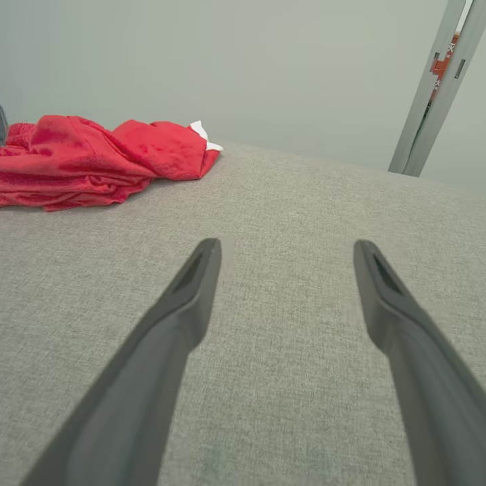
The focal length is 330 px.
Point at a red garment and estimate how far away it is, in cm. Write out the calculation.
Position in the image: (68, 164)
Edge pixels: (82, 206), (86, 119)
Apparent size = √((86 - 82)² + (206 - 119)²) = 87 px
True size ≈ 7.5 cm
Distance from the camera = focal length · true size / apparent size = 330 · 7.5 / 87 = 28.4 cm
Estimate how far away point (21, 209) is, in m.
0.284
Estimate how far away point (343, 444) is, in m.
0.167
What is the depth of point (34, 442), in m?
0.151
